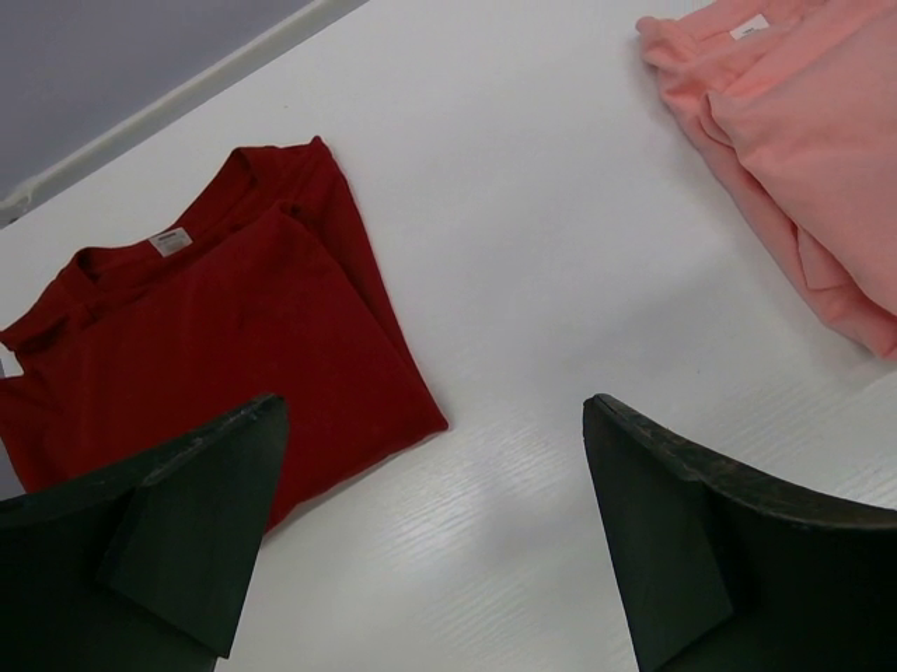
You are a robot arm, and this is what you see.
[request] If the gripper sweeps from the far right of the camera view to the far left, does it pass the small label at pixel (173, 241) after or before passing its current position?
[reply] After.
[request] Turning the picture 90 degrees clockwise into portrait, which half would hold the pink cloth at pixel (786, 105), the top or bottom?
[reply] Bottom.
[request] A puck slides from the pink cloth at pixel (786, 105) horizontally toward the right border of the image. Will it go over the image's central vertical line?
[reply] No.
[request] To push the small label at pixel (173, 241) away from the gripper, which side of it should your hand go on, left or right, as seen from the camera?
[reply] Right.
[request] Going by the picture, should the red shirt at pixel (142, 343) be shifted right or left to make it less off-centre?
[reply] Right.
